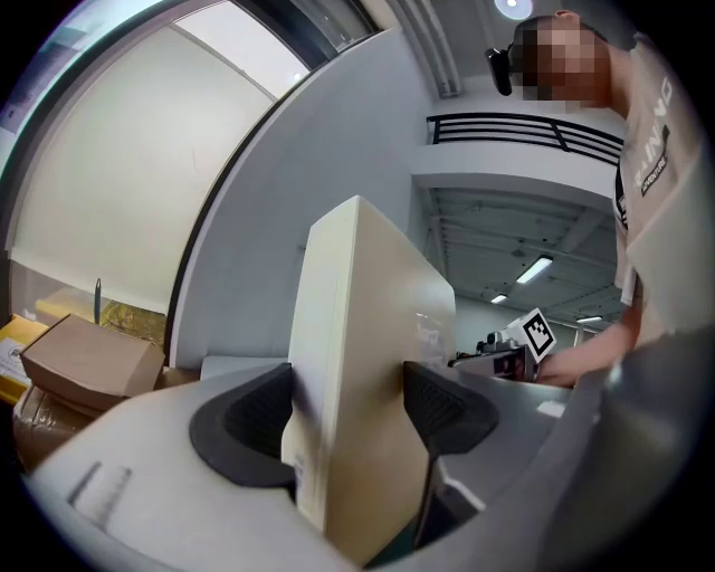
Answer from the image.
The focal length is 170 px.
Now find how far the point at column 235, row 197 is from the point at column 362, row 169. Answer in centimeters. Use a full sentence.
The 3D distance between the point at column 362, row 169 and the point at column 235, row 197 comes to 73 cm.
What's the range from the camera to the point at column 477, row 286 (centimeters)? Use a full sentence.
In this image, the depth of the point at column 477, row 286 is roughly 481 cm.
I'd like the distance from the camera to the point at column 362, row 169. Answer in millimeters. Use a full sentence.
In this image, the depth of the point at column 362, row 169 is roughly 872 mm.
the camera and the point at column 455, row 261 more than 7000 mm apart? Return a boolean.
False
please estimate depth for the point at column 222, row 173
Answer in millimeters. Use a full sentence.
Along the camera's viewing axis, the point at column 222, row 173 is 511 mm out.
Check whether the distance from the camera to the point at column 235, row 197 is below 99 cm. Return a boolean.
True
